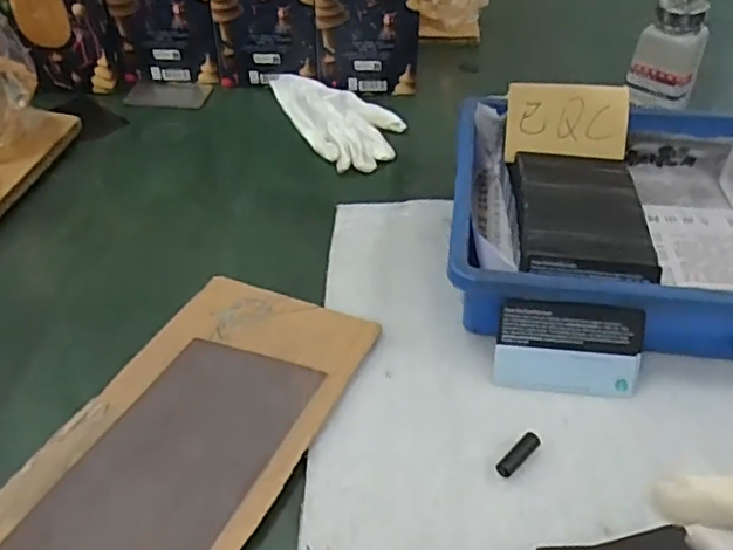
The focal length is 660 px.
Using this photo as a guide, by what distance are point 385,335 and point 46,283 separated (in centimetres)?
25.7

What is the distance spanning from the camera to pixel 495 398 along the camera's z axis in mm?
408

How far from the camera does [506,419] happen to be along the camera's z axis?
398mm

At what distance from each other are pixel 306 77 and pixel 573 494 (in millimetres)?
507

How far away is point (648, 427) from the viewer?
1.300ft

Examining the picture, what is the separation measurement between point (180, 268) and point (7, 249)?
0.146m

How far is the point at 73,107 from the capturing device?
687mm

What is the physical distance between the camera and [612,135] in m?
0.513

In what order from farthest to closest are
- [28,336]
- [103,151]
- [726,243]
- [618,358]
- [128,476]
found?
1. [103,151]
2. [726,243]
3. [28,336]
4. [618,358]
5. [128,476]

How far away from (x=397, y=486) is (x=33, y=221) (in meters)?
0.382

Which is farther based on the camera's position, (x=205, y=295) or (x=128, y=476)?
(x=205, y=295)

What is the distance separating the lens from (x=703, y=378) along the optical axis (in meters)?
0.421

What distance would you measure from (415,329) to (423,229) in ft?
0.362

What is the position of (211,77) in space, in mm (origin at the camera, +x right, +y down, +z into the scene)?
(-171, -217, 728)

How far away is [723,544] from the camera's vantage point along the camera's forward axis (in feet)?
0.664

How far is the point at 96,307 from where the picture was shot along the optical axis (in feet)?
1.553

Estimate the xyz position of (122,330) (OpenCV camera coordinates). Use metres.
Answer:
(-0.169, 0.038, 0.457)

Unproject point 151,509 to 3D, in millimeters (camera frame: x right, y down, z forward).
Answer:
(-113, 124, 349)

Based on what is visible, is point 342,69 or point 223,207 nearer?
point 223,207

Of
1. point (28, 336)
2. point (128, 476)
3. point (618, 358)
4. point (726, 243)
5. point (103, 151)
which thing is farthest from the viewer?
point (103, 151)

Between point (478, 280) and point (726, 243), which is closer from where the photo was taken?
point (478, 280)

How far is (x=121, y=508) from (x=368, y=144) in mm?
385

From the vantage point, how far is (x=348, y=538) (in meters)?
0.343
